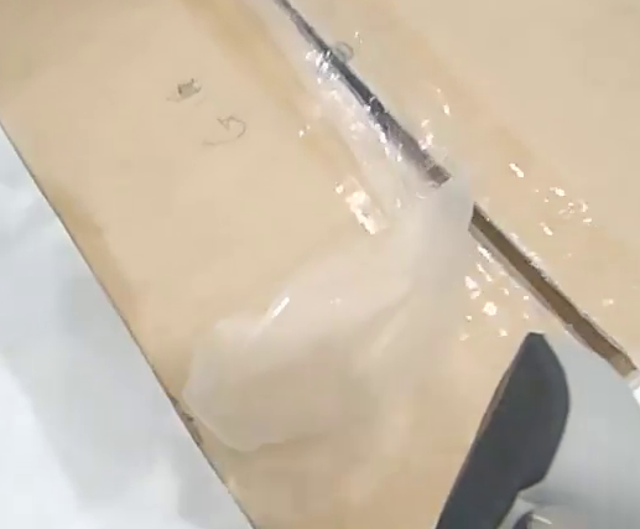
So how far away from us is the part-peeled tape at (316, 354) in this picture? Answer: ~18.8 centimeters
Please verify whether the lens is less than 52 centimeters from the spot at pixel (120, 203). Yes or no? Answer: yes
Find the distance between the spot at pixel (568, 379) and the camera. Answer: ~9.0 centimeters
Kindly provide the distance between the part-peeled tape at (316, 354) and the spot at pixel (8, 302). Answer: ~26.1 centimeters
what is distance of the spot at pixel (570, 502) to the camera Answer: ~7.9 centimeters
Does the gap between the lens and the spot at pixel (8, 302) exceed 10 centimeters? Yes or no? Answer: yes
